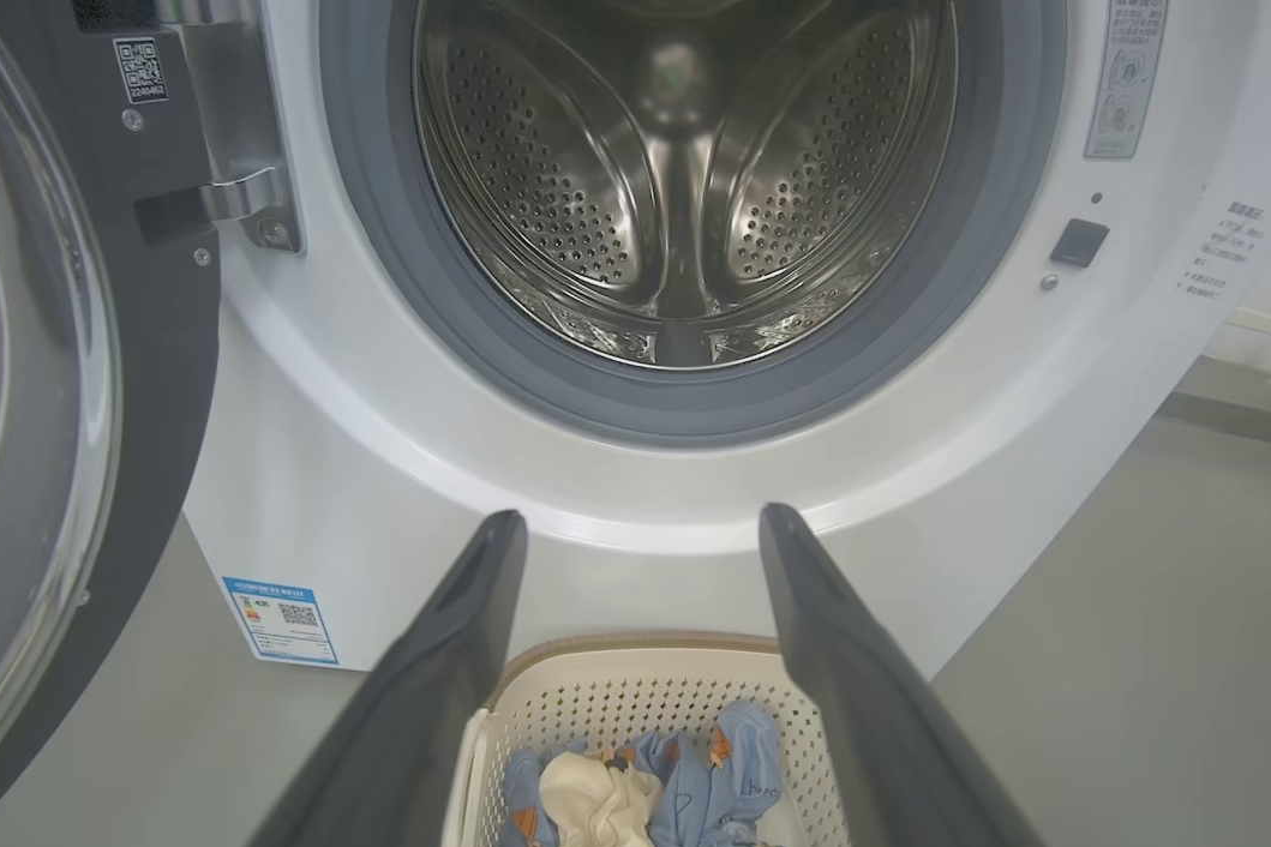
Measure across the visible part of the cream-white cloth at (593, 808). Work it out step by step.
Actual span: about 7.3 cm
Endpoints: (544, 808), (655, 808)
Span in the image = 655 - 544 = 111 px
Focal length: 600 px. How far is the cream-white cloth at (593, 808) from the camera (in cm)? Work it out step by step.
Distance = focal length * actual span / span in the image = 600 * 7.3 / 111 = 39.5 cm
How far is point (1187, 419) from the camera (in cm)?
120.0
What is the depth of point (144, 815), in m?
0.403
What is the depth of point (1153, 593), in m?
0.777
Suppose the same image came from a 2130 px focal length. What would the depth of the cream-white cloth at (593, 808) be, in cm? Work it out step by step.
Distance = focal length * actual span / span in the image = 2130 * 7.3 / 111 = 140.1 cm
